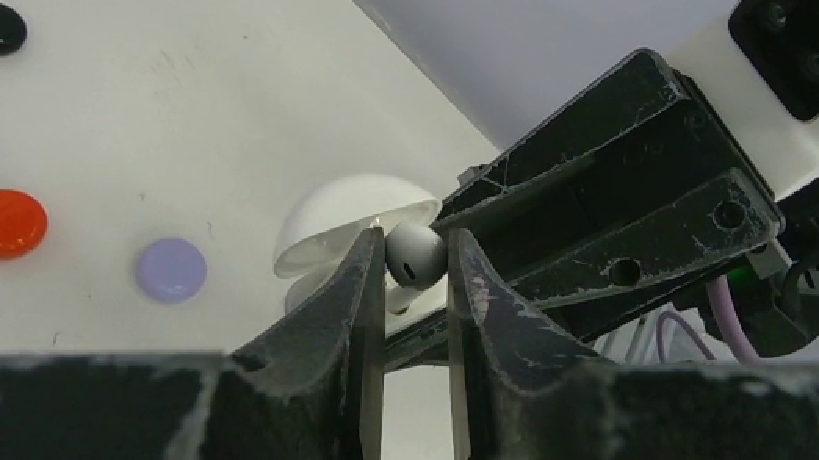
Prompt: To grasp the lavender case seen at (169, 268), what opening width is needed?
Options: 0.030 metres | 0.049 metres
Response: 0.049 metres

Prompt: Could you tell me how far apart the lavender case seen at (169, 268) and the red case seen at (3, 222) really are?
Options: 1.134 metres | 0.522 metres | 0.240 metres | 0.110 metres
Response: 0.110 metres

